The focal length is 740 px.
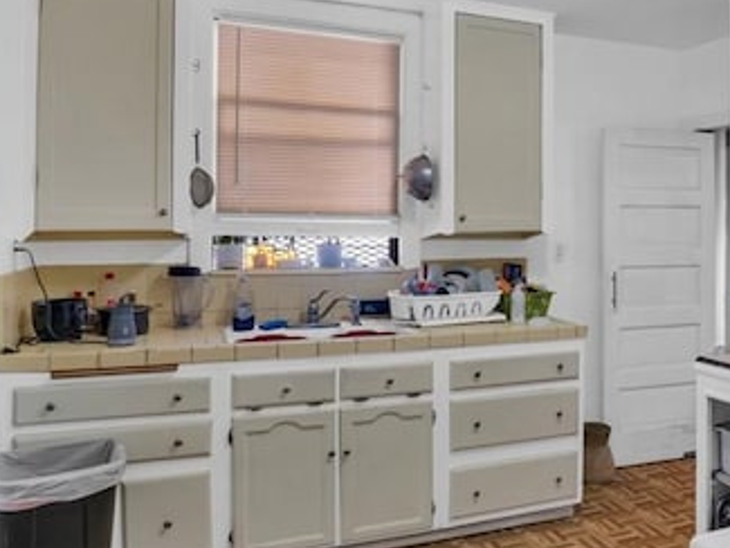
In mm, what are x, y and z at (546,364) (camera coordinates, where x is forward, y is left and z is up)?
(3397, -852, -424)

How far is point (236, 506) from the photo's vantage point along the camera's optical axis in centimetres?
308

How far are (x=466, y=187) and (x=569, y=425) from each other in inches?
49.0

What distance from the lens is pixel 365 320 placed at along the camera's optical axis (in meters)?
3.65

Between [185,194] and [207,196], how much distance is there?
0.14m

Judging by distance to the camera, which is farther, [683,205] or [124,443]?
[683,205]

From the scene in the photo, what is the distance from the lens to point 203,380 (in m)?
3.04

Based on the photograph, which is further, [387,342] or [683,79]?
[683,79]

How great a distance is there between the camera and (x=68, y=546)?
2693 mm

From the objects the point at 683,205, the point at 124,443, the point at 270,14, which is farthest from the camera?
the point at 683,205

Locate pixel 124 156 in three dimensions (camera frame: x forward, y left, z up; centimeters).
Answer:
(323, 96, 49)

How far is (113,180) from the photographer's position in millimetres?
3224

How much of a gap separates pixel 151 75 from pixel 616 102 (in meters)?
2.62

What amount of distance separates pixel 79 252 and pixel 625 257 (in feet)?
9.18

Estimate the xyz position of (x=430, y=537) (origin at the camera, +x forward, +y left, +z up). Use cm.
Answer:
(336, -30, -115)

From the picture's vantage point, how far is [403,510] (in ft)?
10.6

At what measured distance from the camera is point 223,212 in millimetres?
3639

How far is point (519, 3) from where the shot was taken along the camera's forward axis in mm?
3551

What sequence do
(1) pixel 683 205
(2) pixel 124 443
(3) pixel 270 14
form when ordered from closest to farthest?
1. (2) pixel 124 443
2. (3) pixel 270 14
3. (1) pixel 683 205

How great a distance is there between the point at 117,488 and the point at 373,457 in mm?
947

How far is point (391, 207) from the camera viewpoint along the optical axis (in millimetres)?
3847

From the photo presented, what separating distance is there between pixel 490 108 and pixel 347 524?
2007 millimetres

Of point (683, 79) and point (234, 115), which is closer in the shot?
point (234, 115)
